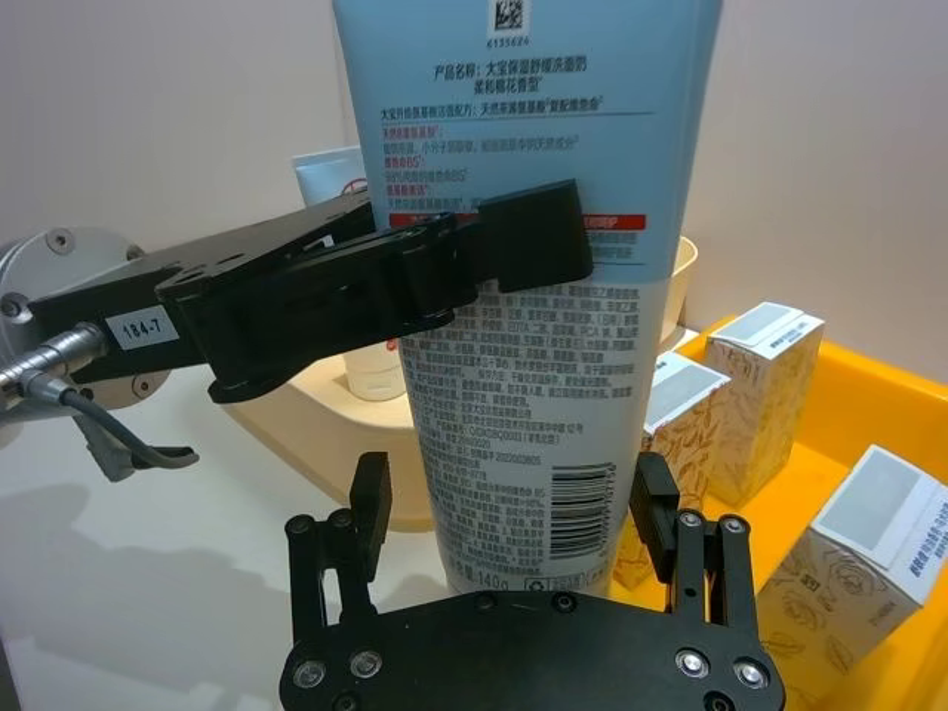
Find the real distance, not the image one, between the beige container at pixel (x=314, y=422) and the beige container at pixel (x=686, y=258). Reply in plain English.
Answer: The distance from the beige container at pixel (x=314, y=422) to the beige container at pixel (x=686, y=258) is 322 millimeters.
